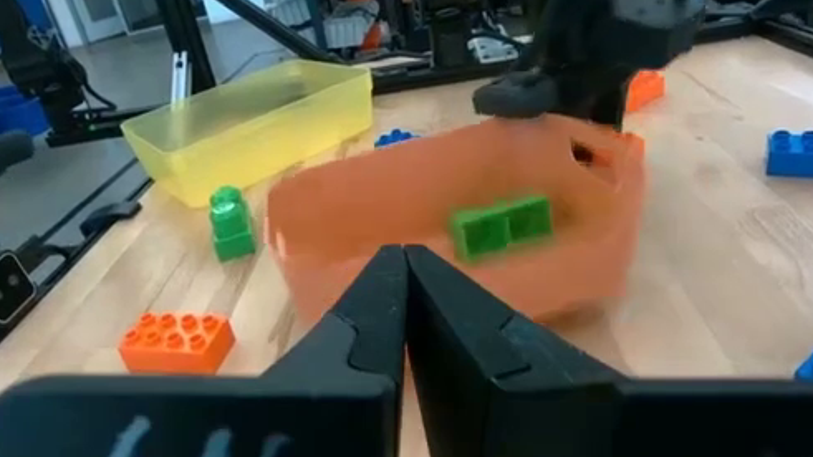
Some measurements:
**Nudging the blue block @ (808, 154) so it sits nearer the image's vertical centre line means moving it which way, left or right?**
left

**Turning the photo upside down by spinning it 180 degrees, on which side would the blue block @ (808, 154) appear, left or right?**
left

